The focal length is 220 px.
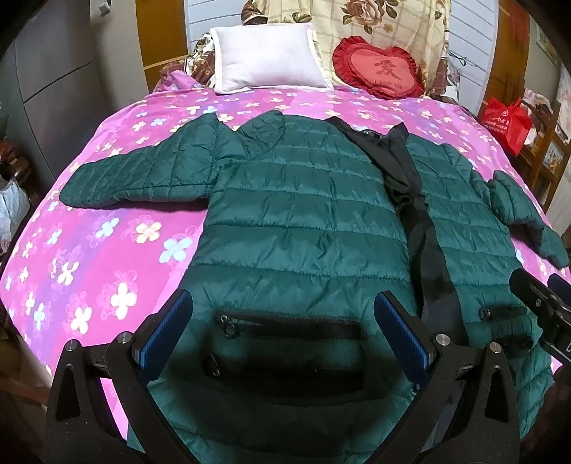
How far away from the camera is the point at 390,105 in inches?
23.69

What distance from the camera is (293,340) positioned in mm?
148

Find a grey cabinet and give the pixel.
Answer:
[54,89]

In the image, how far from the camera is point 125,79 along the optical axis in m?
0.933

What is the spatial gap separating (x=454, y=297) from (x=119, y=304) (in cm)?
34.4

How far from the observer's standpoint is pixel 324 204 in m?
0.231

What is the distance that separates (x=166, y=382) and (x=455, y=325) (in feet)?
0.811

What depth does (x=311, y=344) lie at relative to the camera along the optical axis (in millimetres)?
145

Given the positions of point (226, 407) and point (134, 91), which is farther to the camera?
point (134, 91)

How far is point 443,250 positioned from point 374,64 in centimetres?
97.1

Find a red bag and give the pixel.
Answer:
[507, 121]

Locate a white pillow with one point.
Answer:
(268,56)

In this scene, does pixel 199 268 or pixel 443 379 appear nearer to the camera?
pixel 443 379

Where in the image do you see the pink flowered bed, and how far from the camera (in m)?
(107, 250), 0.223 m

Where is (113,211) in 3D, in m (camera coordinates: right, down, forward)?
(-0.264, -0.034, 0.267)

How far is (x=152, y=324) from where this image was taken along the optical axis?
0.074m

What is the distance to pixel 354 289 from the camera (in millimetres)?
173

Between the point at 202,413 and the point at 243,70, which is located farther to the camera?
the point at 243,70

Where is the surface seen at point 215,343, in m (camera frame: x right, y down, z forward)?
(-0.050, 0.082, 0.144)

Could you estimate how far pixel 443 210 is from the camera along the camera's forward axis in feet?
0.784

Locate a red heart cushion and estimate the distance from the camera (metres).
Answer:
[378,70], 0.717 metres

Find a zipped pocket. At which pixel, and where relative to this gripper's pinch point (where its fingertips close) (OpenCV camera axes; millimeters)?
(285,324), offset (3, 34, 26)

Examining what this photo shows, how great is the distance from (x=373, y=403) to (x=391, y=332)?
0.242 ft
